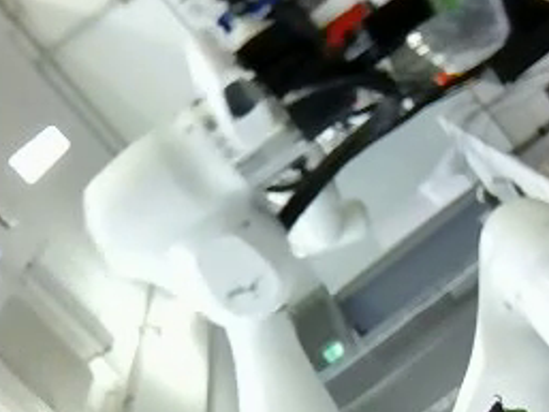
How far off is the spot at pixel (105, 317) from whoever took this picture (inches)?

~143.0 inches.

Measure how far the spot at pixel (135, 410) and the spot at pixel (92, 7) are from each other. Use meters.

~3.412 meters.

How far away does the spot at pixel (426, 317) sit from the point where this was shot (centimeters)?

~509.9 centimeters.

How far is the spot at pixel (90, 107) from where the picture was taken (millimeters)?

~5701 millimeters.

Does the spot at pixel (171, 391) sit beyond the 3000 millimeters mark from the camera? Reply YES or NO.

YES.

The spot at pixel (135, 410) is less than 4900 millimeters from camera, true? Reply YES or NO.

YES.

